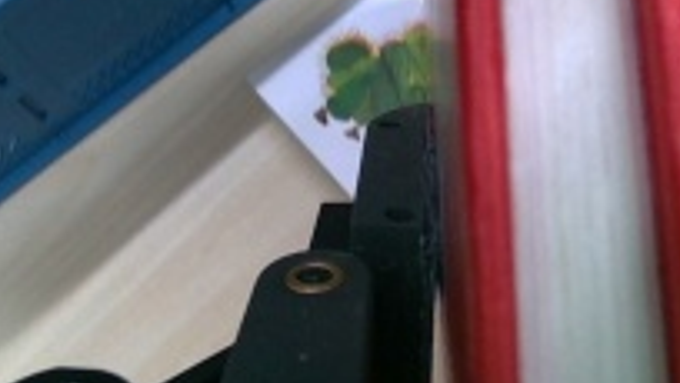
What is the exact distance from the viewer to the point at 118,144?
0.292 m

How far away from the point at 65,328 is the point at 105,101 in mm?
86

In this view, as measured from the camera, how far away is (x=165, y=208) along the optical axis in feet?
0.941

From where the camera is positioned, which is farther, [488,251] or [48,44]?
[48,44]

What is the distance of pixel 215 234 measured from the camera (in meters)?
0.285

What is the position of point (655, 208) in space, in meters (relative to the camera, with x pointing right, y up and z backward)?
(0.023, -0.001, -0.050)

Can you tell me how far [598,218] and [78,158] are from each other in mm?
268

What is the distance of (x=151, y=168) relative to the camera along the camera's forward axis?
0.952 ft

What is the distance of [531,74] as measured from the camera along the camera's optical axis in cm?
5.1

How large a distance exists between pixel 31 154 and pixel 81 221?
1.23 inches

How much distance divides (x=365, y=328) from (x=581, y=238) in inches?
1.08

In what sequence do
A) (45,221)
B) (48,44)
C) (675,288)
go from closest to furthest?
(675,288) → (48,44) → (45,221)

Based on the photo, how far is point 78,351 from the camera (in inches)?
10.83

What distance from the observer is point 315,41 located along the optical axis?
0.287 metres

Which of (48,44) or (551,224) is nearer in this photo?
(551,224)

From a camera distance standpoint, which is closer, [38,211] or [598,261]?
[598,261]

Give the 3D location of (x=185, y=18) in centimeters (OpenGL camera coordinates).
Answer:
(-5.9, 6.8, -28.5)

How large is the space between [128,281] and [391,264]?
0.212 m

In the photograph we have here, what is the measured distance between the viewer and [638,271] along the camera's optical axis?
50 millimetres

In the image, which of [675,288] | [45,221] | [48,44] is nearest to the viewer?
[675,288]

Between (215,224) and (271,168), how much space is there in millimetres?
31

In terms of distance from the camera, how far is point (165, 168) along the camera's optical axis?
29.0 centimetres

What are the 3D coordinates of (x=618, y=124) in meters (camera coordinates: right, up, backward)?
(0.020, 0.005, -0.050)
